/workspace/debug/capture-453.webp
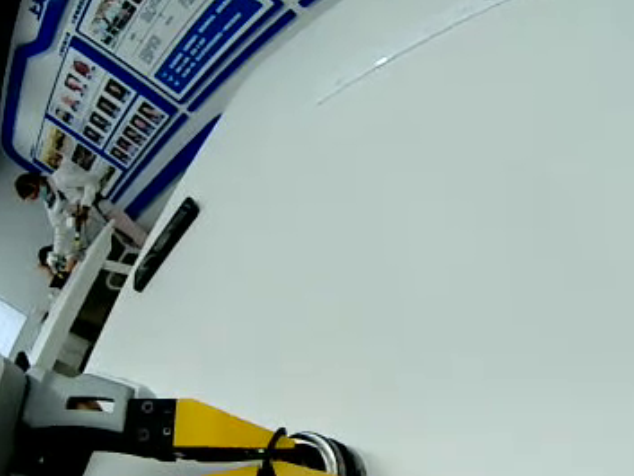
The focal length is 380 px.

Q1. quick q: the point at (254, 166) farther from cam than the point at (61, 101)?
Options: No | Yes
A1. No

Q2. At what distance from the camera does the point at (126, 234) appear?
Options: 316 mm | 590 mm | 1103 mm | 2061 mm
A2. 2061 mm

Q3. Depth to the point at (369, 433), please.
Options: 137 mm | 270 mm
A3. 137 mm

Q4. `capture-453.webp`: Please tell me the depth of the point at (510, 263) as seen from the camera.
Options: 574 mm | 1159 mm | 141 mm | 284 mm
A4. 141 mm

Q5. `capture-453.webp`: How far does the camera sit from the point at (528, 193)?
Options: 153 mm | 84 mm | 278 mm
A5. 153 mm

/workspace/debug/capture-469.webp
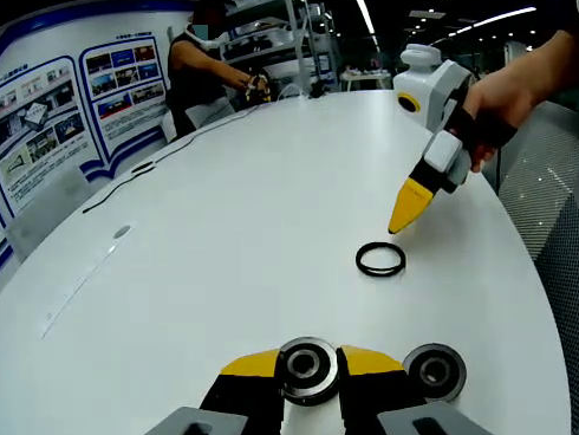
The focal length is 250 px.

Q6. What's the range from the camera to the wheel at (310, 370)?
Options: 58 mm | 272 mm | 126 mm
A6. 126 mm

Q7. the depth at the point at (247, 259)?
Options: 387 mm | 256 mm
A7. 256 mm

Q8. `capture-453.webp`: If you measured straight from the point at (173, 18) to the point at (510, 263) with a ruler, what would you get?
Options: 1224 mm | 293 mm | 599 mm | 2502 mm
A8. 2502 mm

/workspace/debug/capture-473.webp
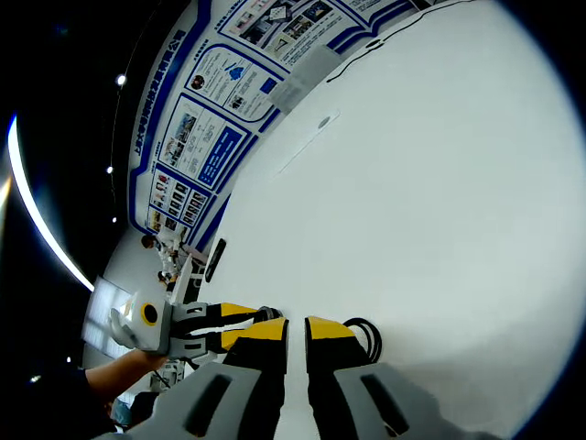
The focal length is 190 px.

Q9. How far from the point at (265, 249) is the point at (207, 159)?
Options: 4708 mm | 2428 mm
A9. 2428 mm

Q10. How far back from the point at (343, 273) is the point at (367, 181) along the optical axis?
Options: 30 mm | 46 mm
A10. 30 mm

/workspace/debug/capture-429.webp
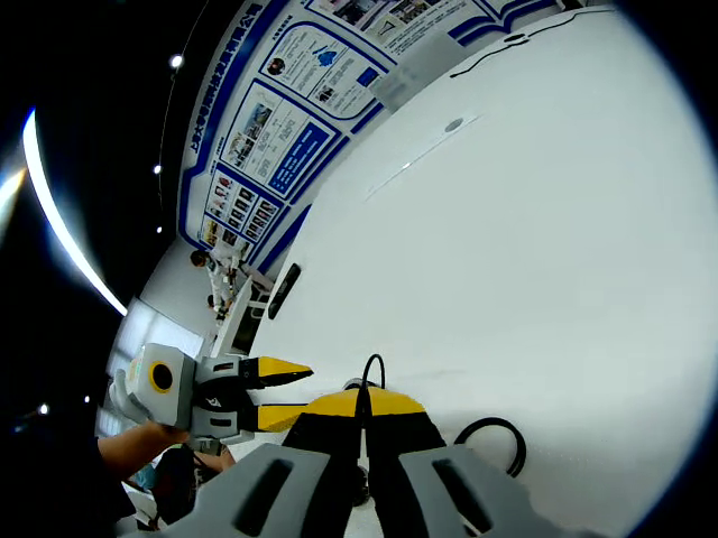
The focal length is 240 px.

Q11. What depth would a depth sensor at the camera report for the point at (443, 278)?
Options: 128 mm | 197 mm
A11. 197 mm

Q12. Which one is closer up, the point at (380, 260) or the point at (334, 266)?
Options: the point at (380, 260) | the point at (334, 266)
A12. the point at (380, 260)

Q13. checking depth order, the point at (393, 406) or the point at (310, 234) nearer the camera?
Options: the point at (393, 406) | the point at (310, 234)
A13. the point at (393, 406)

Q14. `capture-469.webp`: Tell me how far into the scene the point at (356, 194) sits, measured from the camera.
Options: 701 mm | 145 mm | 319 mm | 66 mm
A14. 319 mm

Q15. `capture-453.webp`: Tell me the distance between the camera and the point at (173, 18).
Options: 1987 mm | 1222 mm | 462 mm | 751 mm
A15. 1987 mm

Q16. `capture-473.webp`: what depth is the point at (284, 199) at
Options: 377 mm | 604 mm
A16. 377 mm

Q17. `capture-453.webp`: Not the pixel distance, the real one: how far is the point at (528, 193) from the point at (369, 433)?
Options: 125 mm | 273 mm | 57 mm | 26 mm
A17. 125 mm

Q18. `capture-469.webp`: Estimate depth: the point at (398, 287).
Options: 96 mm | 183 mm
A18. 183 mm

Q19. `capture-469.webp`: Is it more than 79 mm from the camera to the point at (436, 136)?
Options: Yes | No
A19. Yes

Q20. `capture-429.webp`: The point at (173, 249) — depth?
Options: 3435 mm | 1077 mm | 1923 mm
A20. 3435 mm

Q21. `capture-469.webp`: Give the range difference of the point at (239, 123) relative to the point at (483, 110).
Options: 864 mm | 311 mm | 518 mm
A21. 864 mm

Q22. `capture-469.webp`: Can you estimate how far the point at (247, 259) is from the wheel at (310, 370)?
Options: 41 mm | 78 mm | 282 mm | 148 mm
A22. 148 mm

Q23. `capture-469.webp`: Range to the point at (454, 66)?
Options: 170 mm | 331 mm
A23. 170 mm

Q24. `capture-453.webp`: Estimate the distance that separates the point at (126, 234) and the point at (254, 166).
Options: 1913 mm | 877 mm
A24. 1913 mm

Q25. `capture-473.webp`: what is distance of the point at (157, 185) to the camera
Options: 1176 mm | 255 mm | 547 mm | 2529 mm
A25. 2529 mm

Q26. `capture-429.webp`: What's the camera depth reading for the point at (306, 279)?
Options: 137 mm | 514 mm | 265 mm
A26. 514 mm

